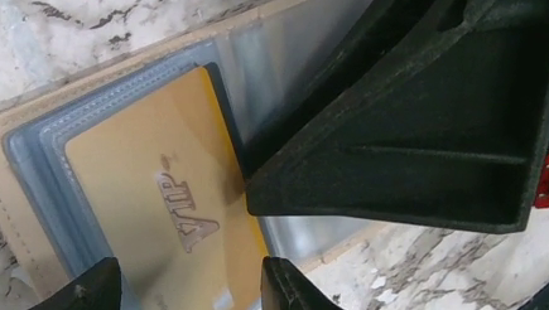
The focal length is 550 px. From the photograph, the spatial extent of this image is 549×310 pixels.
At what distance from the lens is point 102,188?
152 mm

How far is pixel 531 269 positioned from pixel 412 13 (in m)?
0.219

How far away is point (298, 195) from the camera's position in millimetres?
170

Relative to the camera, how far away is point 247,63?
18.2cm

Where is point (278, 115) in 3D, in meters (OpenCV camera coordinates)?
(0.001, -0.013, 0.193)

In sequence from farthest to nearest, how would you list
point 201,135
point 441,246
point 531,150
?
1. point 441,246
2. point 201,135
3. point 531,150

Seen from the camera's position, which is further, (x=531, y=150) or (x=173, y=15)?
(x=173, y=15)

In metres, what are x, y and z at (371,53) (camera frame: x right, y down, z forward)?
(0.029, -0.031, 0.173)

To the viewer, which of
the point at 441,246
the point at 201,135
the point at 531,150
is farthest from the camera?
the point at 441,246

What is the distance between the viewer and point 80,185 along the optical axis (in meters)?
0.148

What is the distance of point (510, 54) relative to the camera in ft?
0.489

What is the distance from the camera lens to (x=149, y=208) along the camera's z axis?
163mm

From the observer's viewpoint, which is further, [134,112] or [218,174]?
[218,174]

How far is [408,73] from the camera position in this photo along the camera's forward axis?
14.6 centimetres

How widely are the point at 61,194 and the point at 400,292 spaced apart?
176 mm

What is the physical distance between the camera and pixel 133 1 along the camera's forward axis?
0.536ft

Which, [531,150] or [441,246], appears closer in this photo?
[531,150]

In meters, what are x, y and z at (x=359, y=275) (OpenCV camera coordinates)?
(0.037, 0.054, 0.245)

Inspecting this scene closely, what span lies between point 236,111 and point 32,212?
0.072m

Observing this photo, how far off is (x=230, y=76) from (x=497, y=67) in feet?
0.252

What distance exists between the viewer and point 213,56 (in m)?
0.174

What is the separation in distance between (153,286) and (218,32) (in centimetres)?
8.4

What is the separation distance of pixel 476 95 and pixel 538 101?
0.015m
